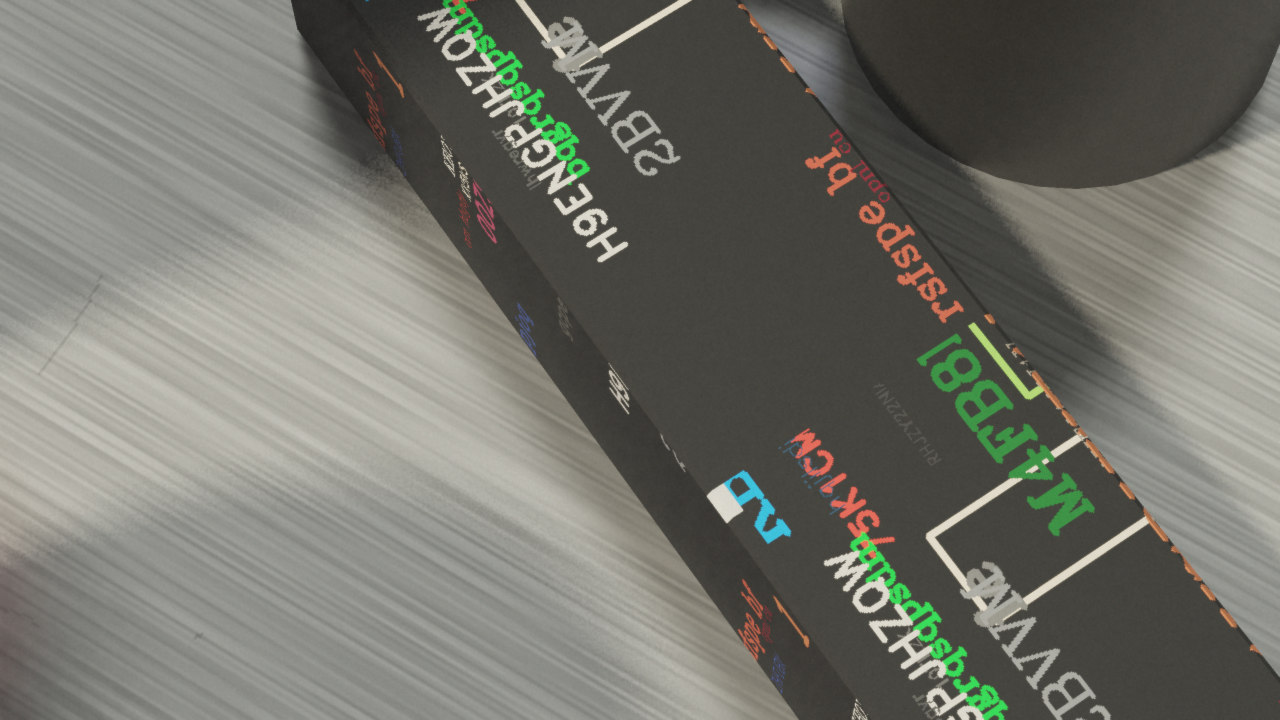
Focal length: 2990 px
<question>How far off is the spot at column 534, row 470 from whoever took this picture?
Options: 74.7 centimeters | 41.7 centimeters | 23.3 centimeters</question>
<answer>41.7 centimeters</answer>
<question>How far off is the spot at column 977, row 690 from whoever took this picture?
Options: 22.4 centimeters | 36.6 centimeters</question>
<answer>36.6 centimeters</answer>
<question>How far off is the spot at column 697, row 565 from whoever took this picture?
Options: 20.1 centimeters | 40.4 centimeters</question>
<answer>40.4 centimeters</answer>
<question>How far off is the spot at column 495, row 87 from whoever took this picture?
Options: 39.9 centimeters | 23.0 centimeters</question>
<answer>39.9 centimeters</answer>
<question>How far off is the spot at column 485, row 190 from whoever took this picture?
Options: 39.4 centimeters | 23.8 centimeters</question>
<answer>39.4 centimeters</answer>
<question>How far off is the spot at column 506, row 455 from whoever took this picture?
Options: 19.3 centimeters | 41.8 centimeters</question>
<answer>41.8 centimeters</answer>
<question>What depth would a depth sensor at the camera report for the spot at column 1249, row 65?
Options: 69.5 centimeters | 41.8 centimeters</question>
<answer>41.8 centimeters</answer>
